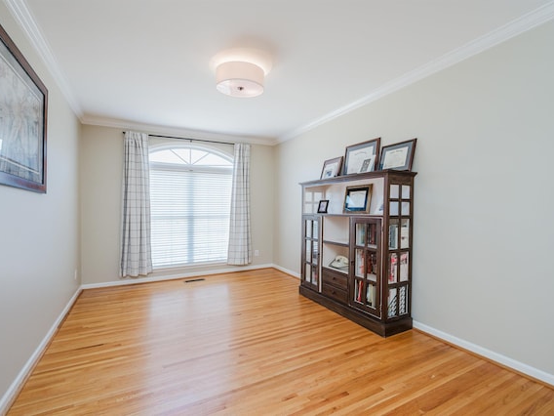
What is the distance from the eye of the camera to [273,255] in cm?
568

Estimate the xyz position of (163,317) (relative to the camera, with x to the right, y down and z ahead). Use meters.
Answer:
(-1.28, 1.24, 3.18)

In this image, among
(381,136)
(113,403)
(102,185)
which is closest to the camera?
(113,403)

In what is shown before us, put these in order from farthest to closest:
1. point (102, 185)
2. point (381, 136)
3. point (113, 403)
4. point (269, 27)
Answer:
point (102, 185), point (381, 136), point (269, 27), point (113, 403)

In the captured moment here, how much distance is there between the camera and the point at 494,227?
7.20 feet

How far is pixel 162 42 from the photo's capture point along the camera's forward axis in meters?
2.33

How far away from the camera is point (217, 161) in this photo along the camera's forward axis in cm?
527

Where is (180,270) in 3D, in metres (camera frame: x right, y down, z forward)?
(-1.68, 1.09, 4.96)

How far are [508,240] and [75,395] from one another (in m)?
3.28

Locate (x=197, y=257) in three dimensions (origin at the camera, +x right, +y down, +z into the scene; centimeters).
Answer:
(-144, 90, 513)

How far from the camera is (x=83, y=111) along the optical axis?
4049 millimetres

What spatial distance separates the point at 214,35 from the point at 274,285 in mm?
3440

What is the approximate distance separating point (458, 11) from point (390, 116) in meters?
1.23

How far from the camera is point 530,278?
6.50ft

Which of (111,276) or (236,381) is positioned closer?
(236,381)

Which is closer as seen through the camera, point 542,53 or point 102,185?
point 542,53

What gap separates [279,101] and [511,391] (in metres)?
3.48

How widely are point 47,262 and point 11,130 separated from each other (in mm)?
1269

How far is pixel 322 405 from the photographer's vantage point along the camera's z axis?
1721mm

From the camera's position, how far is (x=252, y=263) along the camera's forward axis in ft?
18.0

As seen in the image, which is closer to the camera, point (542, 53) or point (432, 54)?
point (542, 53)

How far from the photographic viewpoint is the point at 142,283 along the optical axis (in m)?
4.59

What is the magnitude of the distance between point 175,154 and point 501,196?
4.62 metres
